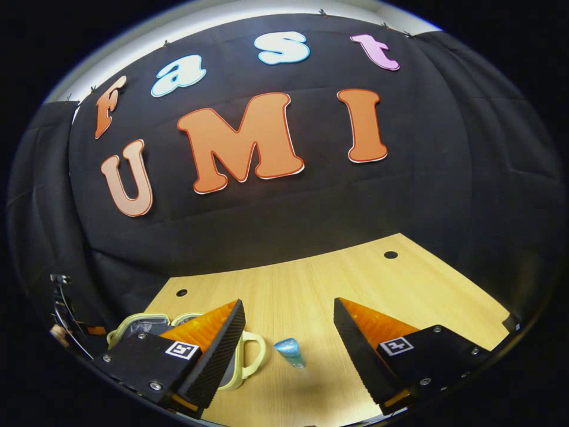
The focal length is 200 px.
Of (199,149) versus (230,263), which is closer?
(199,149)

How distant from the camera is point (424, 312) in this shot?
33.4cm

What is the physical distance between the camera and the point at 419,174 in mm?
636

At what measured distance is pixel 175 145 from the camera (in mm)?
518

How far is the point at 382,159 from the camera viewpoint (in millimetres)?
604

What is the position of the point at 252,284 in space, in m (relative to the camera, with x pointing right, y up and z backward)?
(-0.116, -0.296, -0.645)

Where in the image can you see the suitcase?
(244, 358)

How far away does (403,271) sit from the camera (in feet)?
1.710

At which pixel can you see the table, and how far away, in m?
[330,285], 0.563 m

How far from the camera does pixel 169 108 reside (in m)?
0.466

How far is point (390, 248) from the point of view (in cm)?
66.9

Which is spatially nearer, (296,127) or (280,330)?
(280,330)

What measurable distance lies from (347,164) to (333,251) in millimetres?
394

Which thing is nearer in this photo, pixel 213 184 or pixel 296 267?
pixel 213 184

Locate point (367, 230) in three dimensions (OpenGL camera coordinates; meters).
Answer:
(0.339, -0.076, -0.720)

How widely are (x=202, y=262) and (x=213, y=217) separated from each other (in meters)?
0.241

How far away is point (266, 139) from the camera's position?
545 mm

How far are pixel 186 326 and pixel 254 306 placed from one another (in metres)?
0.507

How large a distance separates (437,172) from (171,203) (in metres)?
1.106
